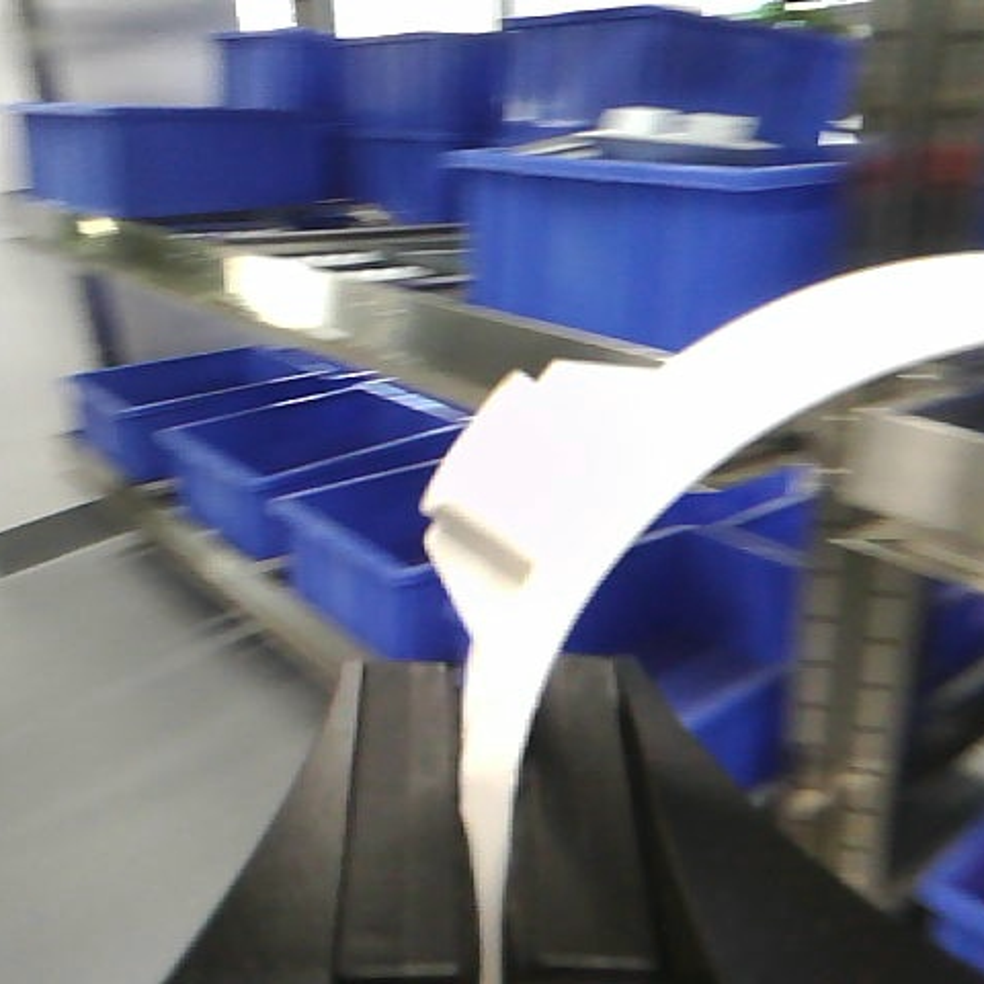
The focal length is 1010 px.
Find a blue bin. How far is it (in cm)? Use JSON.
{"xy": [652, 255], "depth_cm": 86.6}
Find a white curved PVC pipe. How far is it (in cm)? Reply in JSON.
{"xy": [579, 452], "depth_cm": 11.3}
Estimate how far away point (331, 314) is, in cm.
104.3
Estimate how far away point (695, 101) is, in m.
1.494
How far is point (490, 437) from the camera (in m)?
0.128
